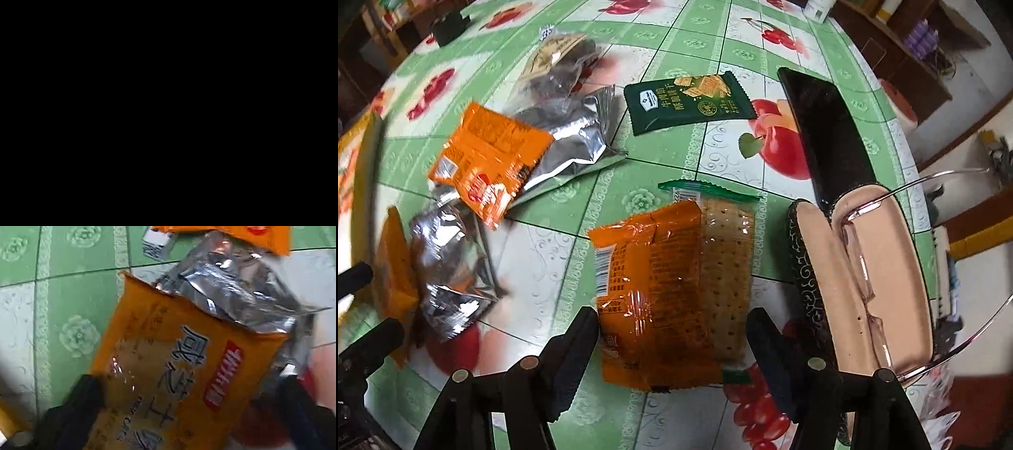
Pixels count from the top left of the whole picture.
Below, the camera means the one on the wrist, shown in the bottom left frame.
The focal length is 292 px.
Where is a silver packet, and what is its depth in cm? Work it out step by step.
Position in the image: (234, 285)
Endpoints: (186, 255), (310, 330)
Apparent span = √((310 − 186)² + (330 − 255)²) = 145 px
Physical span ≈ 7.7 cm
Distance = focal length × physical span / apparent span = 292 × 7.7 / 145 = 15.5 cm
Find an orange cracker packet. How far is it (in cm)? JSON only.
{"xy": [177, 400], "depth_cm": 10.2}
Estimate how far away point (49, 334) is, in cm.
14.9
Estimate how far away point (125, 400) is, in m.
0.10
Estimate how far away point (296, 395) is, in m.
0.09
